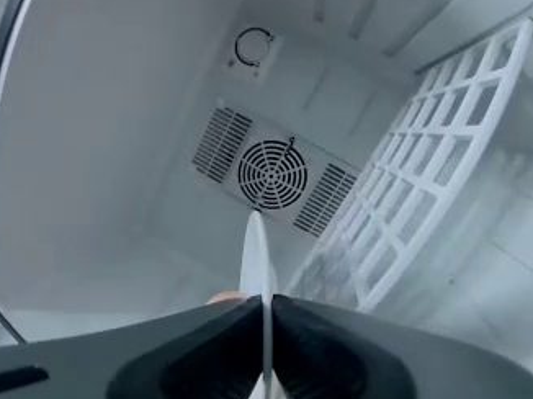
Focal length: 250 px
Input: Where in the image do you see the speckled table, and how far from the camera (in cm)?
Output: not found
